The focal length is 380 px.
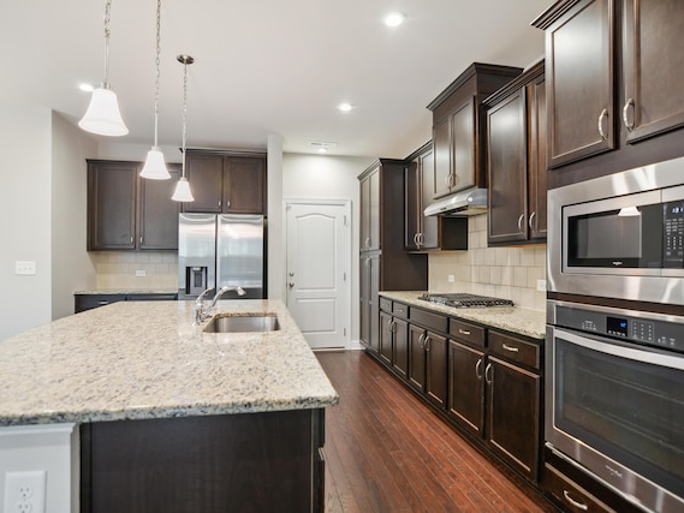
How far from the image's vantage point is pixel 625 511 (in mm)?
1416

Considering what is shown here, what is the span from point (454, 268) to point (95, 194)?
13.8 feet

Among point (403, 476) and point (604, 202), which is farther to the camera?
point (403, 476)

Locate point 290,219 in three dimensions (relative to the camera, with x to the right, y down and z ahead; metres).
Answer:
(-0.71, -0.51, 5.27)

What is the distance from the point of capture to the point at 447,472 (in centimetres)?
228

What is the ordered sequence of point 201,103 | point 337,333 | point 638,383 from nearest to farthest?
point 638,383, point 201,103, point 337,333

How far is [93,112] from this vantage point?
161 cm

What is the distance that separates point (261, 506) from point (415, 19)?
101 inches

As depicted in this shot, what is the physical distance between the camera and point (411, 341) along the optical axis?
11.7ft

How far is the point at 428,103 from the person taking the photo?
3550mm

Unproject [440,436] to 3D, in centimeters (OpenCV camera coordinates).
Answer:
(70, 129, 275)

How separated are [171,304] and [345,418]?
1641 mm

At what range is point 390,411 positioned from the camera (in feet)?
10.6

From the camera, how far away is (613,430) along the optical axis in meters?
1.50

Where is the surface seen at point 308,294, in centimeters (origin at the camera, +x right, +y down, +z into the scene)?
(-47, 53, 532)

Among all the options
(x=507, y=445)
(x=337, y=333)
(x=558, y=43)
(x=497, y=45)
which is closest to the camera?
(x=558, y=43)

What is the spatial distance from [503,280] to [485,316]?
0.86 m

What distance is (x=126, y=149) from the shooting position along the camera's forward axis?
4.82 m

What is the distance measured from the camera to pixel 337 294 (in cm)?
542

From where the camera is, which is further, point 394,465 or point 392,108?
point 392,108

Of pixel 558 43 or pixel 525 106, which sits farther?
pixel 525 106

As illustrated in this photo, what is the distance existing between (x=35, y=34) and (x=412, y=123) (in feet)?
10.5

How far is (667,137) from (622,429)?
1073 mm
